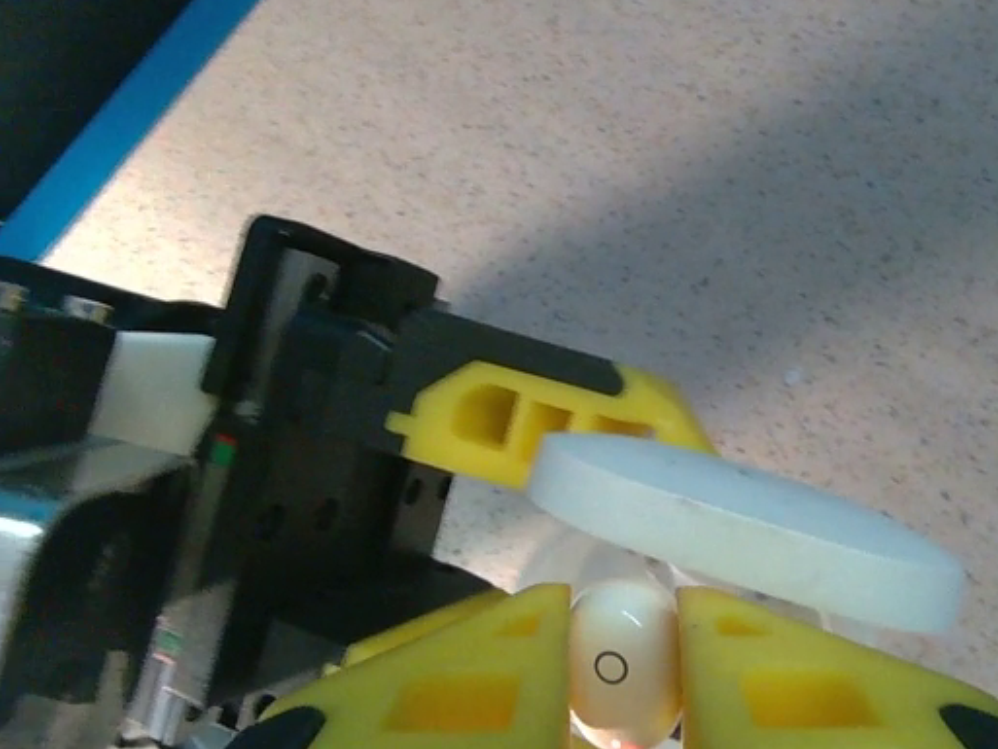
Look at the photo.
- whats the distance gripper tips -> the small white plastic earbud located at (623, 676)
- 7 mm
